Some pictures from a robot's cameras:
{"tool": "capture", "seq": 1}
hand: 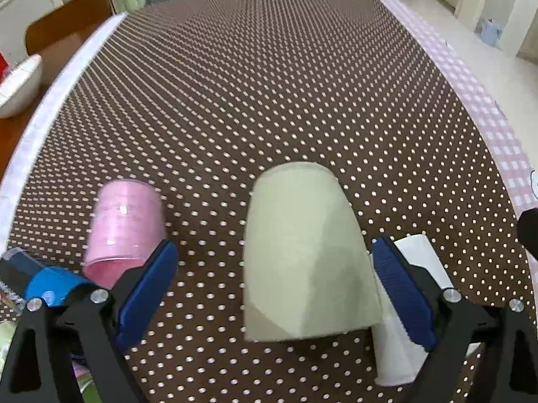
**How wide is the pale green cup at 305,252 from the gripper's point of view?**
70 mm

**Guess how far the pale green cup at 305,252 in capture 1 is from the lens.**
125 mm

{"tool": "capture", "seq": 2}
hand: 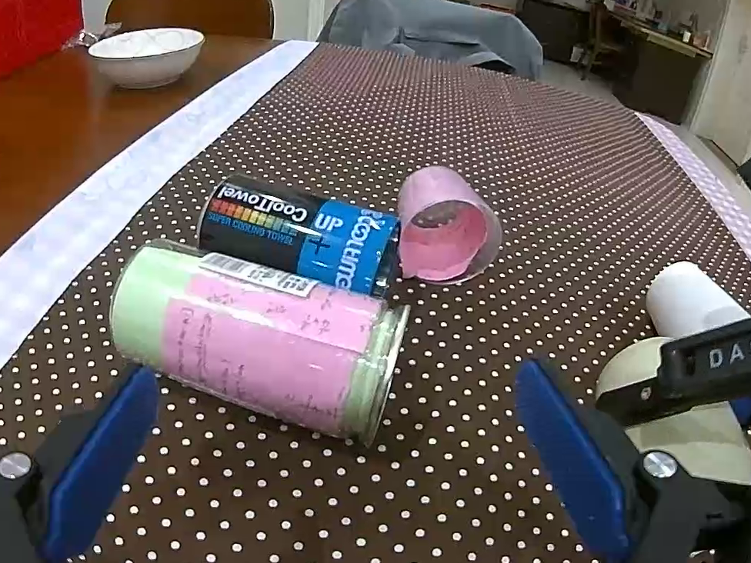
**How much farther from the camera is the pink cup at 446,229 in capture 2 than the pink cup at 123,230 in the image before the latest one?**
168 mm

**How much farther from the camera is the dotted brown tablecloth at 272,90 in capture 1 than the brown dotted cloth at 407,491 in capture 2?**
96 mm

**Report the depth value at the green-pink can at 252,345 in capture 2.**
191 mm

